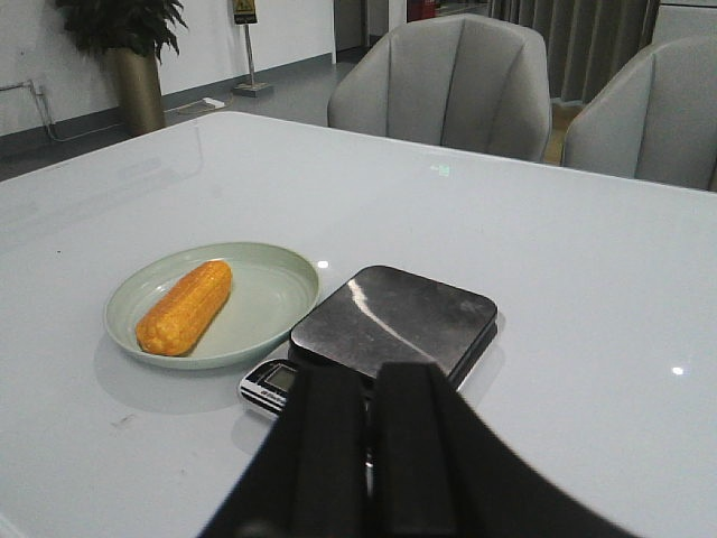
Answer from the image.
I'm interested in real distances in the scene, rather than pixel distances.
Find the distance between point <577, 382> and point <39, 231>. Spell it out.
Sixty-five centimetres.
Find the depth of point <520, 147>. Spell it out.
One hundred seven centimetres.
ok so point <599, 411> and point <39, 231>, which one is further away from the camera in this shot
Point <39, 231>.
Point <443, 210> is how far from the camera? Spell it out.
Seventy-four centimetres.
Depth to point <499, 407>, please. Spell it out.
Forty-two centimetres.
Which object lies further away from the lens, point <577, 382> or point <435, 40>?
Point <435, 40>.
